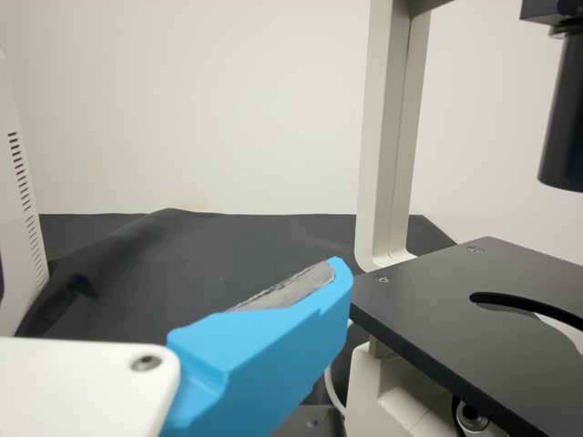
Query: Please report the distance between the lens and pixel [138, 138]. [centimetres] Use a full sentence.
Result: Seen from the camera, pixel [138, 138] lies at a depth of 102.3 cm.
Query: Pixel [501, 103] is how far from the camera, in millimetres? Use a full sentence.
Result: The z-distance from the camera to pixel [501, 103] is 936 mm.
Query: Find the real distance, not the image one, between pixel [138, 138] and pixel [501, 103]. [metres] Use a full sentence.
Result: A straight line from pixel [138, 138] to pixel [501, 103] would be 0.887 m long.
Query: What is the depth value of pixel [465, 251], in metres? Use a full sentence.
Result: Pixel [465, 251] sits 0.354 m from the camera.
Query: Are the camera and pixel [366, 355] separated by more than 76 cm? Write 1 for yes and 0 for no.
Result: 0
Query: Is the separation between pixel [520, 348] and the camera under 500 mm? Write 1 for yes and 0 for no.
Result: 1
